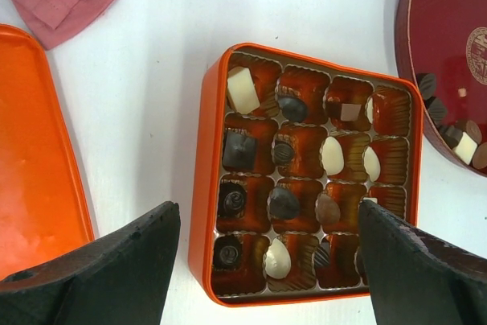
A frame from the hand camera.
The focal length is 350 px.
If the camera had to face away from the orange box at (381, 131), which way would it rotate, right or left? Left
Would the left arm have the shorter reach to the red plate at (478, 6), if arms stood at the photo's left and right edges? No
